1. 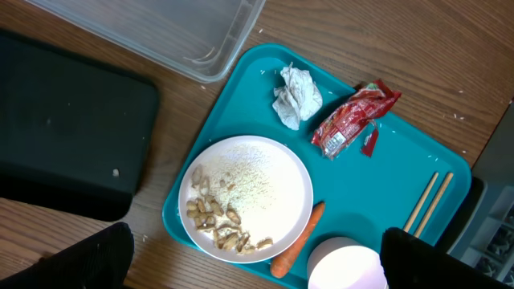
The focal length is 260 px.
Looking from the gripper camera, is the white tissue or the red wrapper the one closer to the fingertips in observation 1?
white tissue

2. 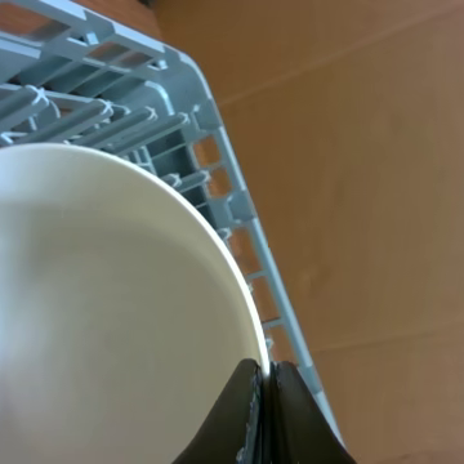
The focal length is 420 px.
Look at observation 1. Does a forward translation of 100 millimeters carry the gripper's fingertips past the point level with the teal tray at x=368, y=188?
no

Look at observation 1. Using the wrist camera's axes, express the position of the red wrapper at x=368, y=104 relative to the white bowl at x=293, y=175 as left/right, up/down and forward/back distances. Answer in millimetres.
right 99, up 98, back 18

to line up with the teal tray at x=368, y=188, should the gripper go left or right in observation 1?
right

